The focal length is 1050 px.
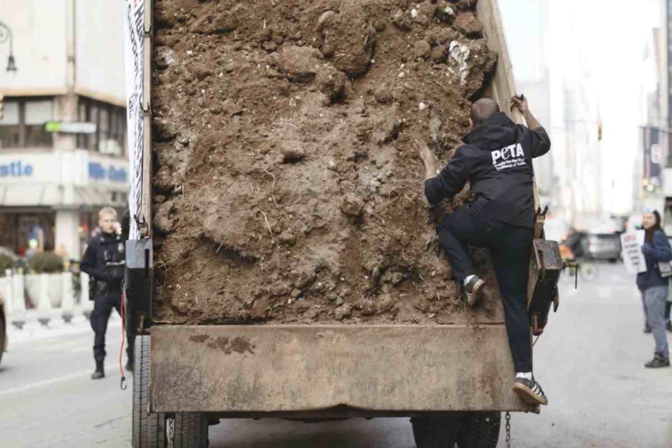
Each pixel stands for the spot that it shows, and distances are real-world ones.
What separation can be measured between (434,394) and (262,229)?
4.15 feet

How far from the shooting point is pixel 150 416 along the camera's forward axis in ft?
20.0

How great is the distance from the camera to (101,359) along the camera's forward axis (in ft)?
39.2

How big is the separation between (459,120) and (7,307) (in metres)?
17.9

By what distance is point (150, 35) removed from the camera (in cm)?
607

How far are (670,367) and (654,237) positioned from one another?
5.43ft

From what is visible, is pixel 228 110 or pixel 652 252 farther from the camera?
pixel 652 252

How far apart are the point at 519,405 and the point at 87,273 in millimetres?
7188

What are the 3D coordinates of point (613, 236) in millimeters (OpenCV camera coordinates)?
(16098, 699, 60875)

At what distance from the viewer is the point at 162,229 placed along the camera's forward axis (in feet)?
18.6

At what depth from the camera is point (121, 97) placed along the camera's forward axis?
44094mm

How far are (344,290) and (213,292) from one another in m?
0.70

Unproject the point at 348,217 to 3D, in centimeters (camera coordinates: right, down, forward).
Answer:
(7, -4, 575)

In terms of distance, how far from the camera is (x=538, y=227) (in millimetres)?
5555

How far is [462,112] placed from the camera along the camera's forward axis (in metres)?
6.22

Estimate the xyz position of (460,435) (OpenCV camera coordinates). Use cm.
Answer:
(77, 131, 650)

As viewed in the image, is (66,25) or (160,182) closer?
(160,182)

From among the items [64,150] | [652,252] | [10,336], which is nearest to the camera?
[652,252]

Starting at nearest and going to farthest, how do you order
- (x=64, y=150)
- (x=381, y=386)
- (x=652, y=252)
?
(x=381, y=386), (x=652, y=252), (x=64, y=150)

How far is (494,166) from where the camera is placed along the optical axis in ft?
18.5

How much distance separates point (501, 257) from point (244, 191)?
1443 millimetres

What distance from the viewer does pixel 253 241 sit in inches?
222
